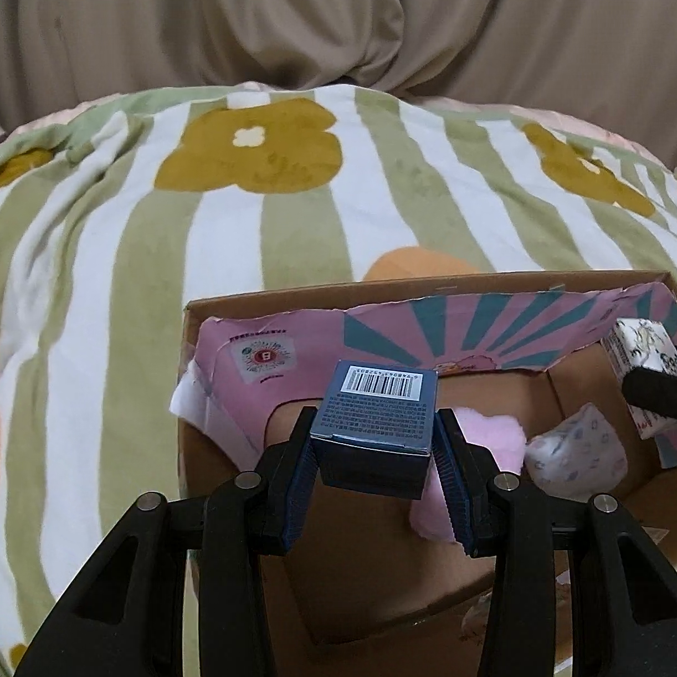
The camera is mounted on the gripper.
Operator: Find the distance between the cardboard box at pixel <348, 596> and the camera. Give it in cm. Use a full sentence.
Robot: The estimated depth of the cardboard box at pixel <348, 596> from the camera is 14.8 cm.
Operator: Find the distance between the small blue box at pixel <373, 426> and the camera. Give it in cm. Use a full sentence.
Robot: The estimated depth of the small blue box at pixel <373, 426> from the camera is 9.9 cm.
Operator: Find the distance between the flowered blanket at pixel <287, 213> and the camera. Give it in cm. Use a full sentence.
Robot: The estimated depth of the flowered blanket at pixel <287, 213> from the camera is 30.1 cm.
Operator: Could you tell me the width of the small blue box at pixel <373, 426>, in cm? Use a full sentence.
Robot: Width-wise, the small blue box at pixel <373, 426> comes in at 3.6 cm.
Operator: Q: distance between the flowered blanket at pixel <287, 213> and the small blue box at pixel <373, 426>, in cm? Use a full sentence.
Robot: Going straight from the flowered blanket at pixel <287, 213> to the small blue box at pixel <373, 426> covers 25.9 cm.
